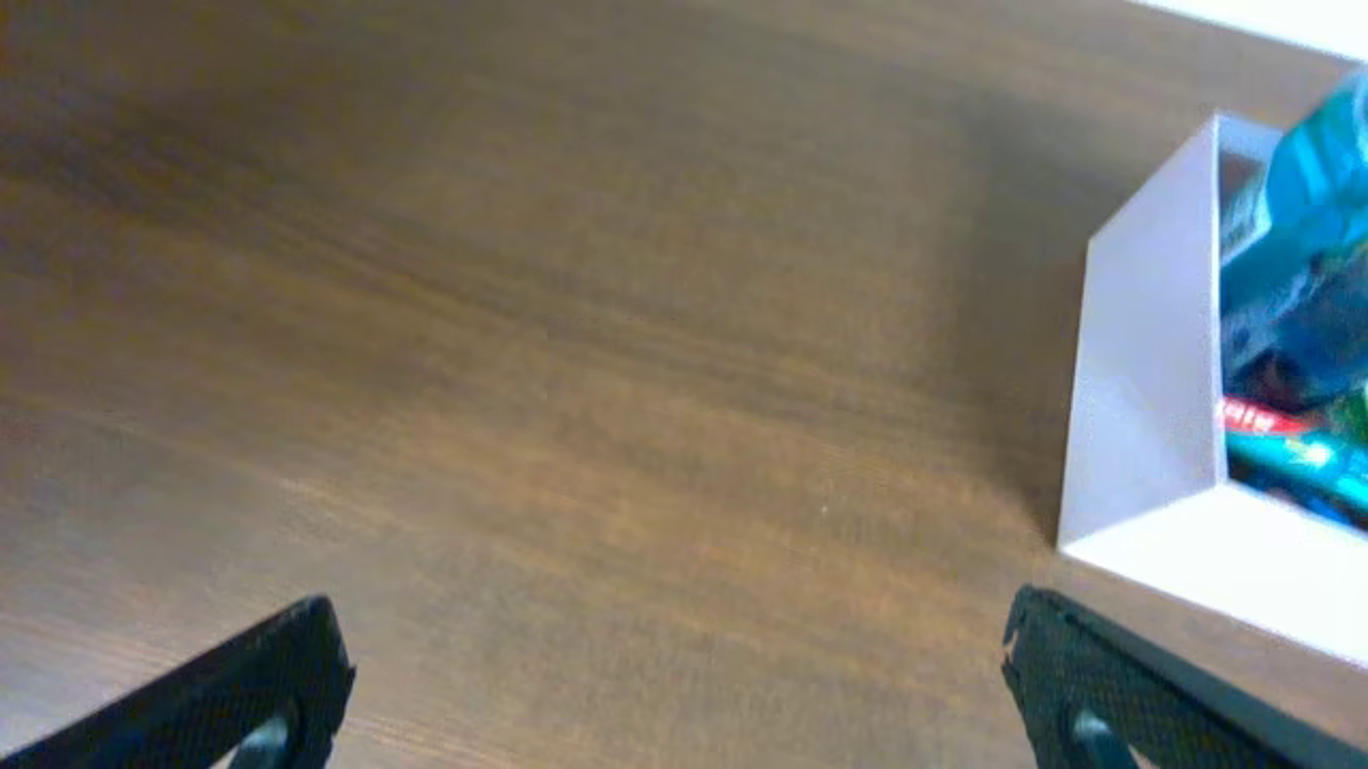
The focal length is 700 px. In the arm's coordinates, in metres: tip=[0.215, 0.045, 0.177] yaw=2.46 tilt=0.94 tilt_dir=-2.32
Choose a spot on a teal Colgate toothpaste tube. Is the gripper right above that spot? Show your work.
Teal Colgate toothpaste tube: at (1275, 441)
Going straight down, the gripper lands at: (636, 705)
Gap right in the image ≈ 0.284 m
Gap up in the image ≈ 0.112 m
Image right, in the arm's axes = (cos(yaw), sin(yaw)) = (cos(2.46), sin(2.46)) = (-0.777, 0.630)
Image up, in the arm's axes = (-sin(yaw), cos(yaw)) = (-0.630, -0.777)
Move = gap right × image right + gap up × image up = 0.284 × (-0.777, 0.630) + 0.112 × (-0.630, -0.777) = (-0.291, 0.092) m
New position = tip + move = (0.215, 0.045) + (-0.291, 0.092) = (-0.076, 0.137) m
Length of the move = √((-0.291)² + 0.092²) = 0.305 m
Lined up (within 0.02 m)? 0.305 ≥ 0.02, so no
